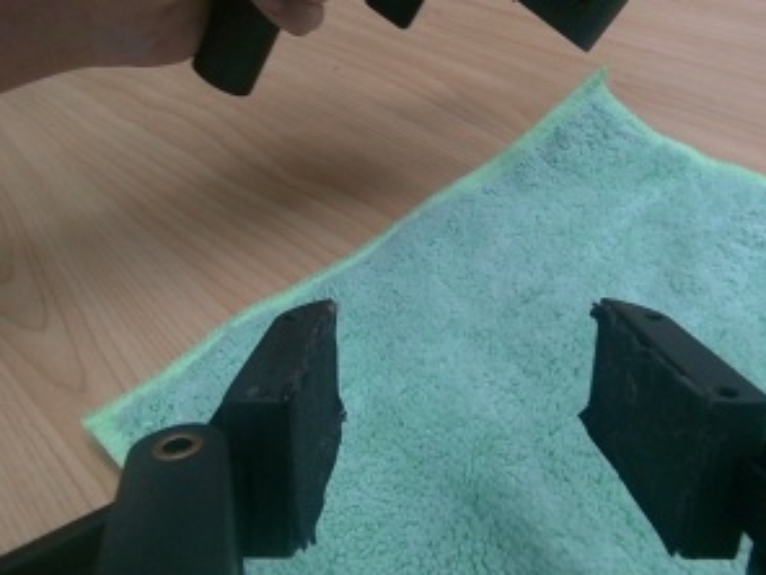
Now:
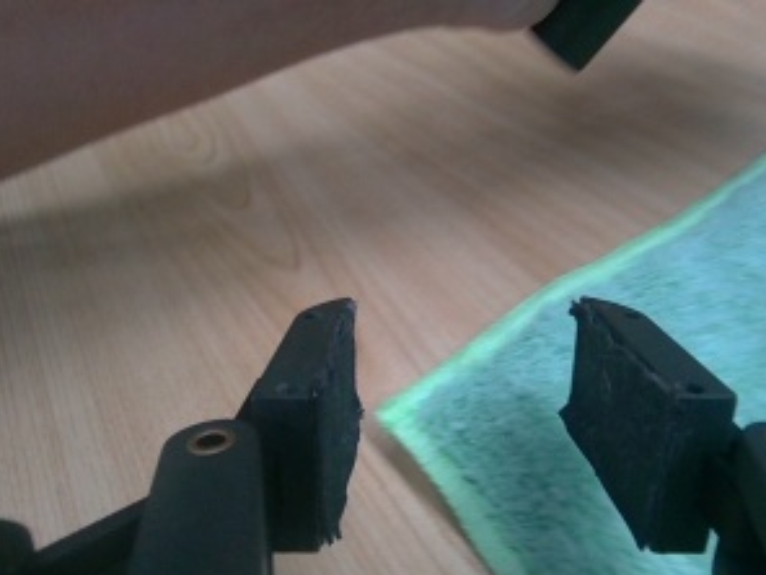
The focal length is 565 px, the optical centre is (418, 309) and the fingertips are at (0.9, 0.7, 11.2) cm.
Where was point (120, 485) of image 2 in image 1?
out of view
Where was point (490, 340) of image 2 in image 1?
[186, 359]
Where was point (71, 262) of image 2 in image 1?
out of view
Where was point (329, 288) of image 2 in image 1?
[70, 344]
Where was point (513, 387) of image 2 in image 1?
[195, 392]
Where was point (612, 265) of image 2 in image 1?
[293, 293]
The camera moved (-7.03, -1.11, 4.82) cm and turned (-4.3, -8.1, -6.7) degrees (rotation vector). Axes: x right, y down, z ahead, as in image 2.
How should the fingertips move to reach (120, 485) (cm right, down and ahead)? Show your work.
Match in image 1: out of view, so can't triangulate
Estimated depth ≈ 13.8 cm
Right of the camera = (x − centre x) × depth / focal length = (120 − 418) × 13.8 / 565 = -7.3 cm
Down from the camera = (y − centre y) × depth / focal length = (485 − 309) × 13.8 / 565 = 4.3 cm
From the fingertips = (right, down, depth) − fingertips = (-7.3, 4.3, 13.8) − (0.9, 0.7, 11.2) = (-8.2, 3.6, 2.6) cm
Between the fingers? no
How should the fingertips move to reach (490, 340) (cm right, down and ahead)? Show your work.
Match in image 1: (186, 359)
Lens distortion: small
Without the rotation = (186, 359) rotated by (4.3, 8.1, 6.7) degrees = (273, 294)
Shift in x = 273 − 490 = -217 px
Pixels from centre = 273 − 418 = -145 px
Depth = (focal length × move right − pixels from centre × move ahead) / shift = (565 × (-7.03) − (-145) × 4.82) / (-217) = (-3971.95 − (-698.9)) / (-217) = -3273.05 / (-217) = 15.1 cm
Right of the camera = (x − centre x) × depth / focal length = (490 − 418) × 15.1 / 565 = 1.9 cm
Down from the camera = (y − centre y) × depth / focal length = (340 − 309) × 15.1 / 565 = 0.8 cm
From the fingertips = (right, down, depth) − fingertips = (1.9, 0.8, 15.1) − (0.9, 0.7, 11.2) = (1.0, 0.1, 3.9) cm
Between the fingers? no
